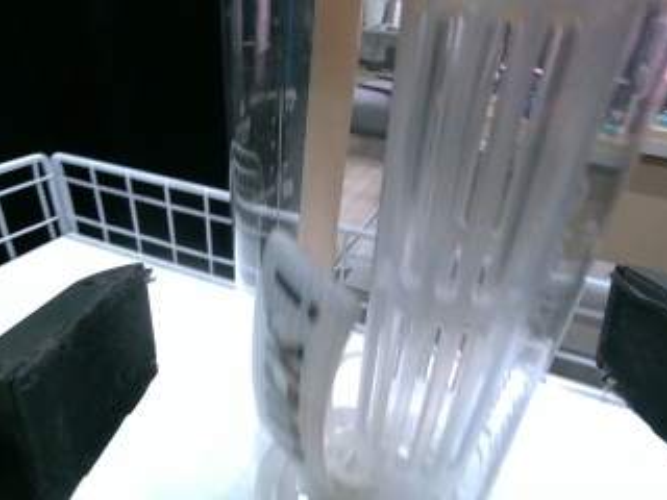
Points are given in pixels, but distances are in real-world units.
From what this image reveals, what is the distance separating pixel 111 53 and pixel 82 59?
7.5 centimetres

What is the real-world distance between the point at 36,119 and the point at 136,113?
0.242 meters

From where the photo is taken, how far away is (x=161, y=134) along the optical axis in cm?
129.9

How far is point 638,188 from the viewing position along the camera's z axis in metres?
1.296

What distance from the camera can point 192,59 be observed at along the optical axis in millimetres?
1182

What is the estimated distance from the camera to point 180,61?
1192 mm

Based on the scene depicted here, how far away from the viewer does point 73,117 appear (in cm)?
121.2

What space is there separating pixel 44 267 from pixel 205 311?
99 millimetres

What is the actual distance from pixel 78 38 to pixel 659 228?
5.518ft

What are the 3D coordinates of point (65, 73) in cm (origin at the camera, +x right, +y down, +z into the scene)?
(-68.6, -45.2, 115.7)

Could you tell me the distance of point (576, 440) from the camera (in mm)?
187

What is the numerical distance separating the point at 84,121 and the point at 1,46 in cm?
24.0

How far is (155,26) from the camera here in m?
1.170

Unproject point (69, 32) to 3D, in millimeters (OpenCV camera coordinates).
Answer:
(-655, -542, 1123)

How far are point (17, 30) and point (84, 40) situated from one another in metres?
0.139

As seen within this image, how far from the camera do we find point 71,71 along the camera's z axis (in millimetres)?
1162

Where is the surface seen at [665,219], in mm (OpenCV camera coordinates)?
(970, -88, 1304)

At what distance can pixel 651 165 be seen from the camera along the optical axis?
1.257m
